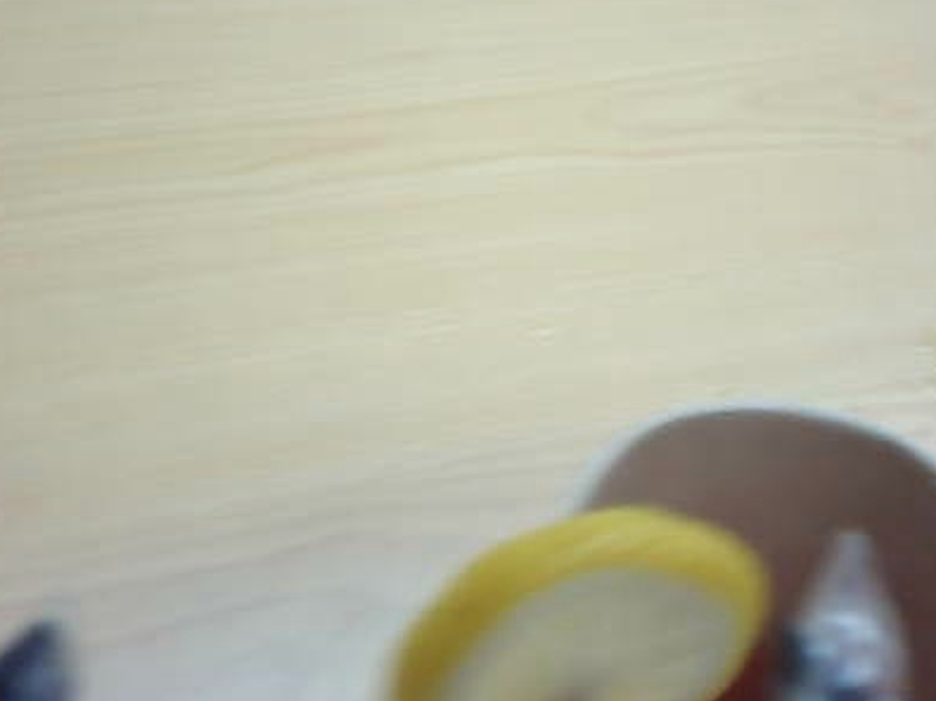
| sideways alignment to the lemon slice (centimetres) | 2.0 right |
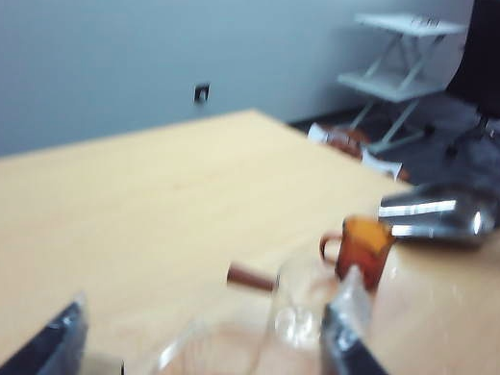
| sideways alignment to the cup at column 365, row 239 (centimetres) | 13.8 right |
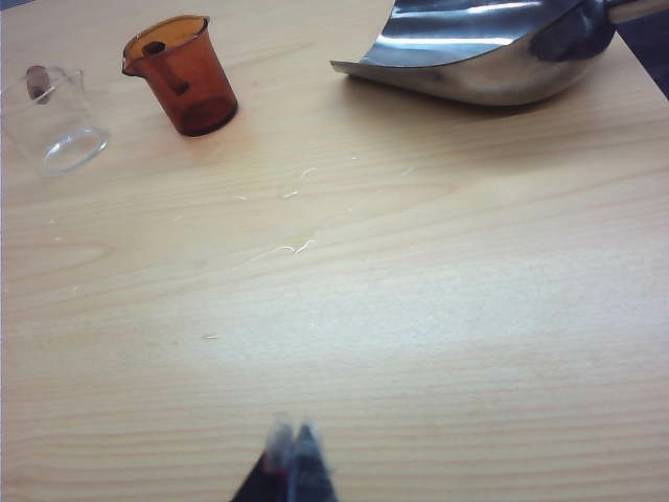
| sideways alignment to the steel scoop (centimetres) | 7.2 right |
